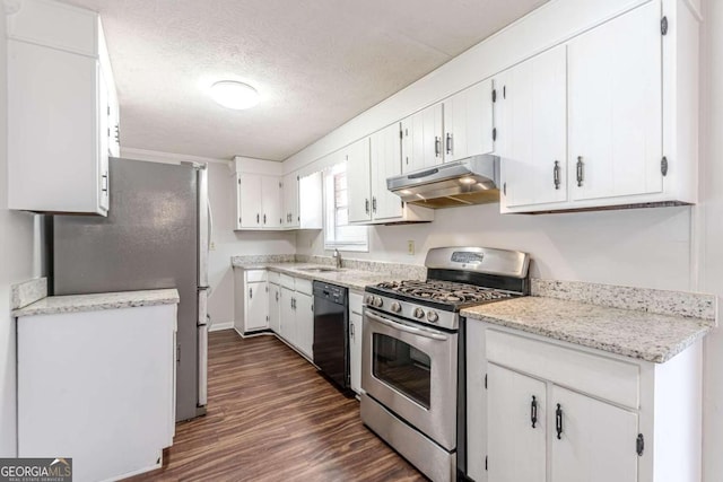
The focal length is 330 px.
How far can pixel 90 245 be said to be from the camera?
204 centimetres

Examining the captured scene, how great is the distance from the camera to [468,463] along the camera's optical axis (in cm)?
169

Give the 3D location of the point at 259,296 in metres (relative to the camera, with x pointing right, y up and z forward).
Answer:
(-1.38, -0.75, 4.49)

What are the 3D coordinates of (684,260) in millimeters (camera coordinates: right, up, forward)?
(1415, -84, 1460)

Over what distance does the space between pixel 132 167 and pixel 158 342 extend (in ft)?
3.75

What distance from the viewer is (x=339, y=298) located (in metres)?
2.75

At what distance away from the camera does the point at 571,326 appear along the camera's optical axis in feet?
4.37

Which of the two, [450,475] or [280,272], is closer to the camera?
[450,475]

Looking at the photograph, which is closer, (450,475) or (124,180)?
(450,475)

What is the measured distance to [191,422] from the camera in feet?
7.79

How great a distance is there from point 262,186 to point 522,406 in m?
4.34

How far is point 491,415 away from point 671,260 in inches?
42.4

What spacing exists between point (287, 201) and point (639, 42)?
4173 millimetres

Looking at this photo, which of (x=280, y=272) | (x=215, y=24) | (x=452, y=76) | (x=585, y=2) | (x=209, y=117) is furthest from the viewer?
(x=280, y=272)

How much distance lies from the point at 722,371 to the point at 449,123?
1813 millimetres

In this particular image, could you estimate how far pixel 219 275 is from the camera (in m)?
4.86

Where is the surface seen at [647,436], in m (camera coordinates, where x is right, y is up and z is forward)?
(0.94, -0.64, 1.09)

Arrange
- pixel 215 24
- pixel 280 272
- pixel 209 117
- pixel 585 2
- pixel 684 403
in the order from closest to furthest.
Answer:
pixel 684 403 → pixel 585 2 → pixel 215 24 → pixel 209 117 → pixel 280 272

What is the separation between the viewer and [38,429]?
5.37 ft

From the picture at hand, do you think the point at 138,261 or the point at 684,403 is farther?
the point at 138,261

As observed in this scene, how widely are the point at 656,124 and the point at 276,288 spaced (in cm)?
385

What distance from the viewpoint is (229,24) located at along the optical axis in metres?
1.87

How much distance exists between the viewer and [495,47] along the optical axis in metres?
1.96
